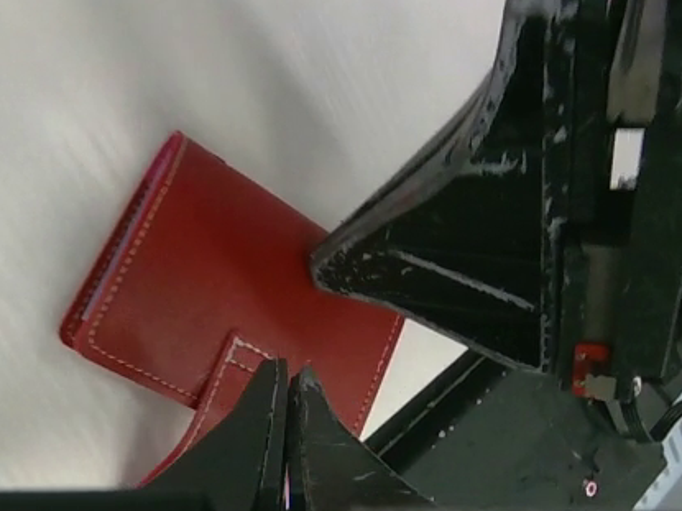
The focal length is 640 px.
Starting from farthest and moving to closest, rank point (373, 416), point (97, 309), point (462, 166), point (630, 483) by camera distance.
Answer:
1. point (630, 483)
2. point (373, 416)
3. point (97, 309)
4. point (462, 166)

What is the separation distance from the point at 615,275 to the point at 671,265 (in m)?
0.013

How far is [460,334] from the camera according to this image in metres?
0.189

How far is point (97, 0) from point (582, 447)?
0.281m

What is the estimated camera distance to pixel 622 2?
11.8 cm

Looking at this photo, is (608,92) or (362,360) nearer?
(608,92)

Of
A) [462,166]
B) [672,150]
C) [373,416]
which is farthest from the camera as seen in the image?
[373,416]

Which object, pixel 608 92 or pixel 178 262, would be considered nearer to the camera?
pixel 608 92

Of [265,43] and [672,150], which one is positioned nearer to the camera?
[672,150]

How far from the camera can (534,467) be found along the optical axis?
0.975ft

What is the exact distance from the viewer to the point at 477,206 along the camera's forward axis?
6.50 inches

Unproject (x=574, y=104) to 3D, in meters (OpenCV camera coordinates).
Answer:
(0.043, -0.028, 0.125)

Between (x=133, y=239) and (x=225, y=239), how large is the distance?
0.096 ft

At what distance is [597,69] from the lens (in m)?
0.120

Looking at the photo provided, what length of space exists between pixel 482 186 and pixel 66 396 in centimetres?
13.7

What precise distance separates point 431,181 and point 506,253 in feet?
0.090

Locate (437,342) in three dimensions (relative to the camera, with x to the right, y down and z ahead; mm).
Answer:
(40, 37, 273)

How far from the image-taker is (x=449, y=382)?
27.9cm

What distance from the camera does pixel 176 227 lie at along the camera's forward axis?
194 millimetres

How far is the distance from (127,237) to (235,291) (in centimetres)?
3.8

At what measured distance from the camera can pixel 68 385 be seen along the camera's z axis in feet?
0.627

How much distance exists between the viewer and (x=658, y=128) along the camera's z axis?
4.49 inches

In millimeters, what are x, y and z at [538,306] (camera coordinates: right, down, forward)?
(50, 13, 170)
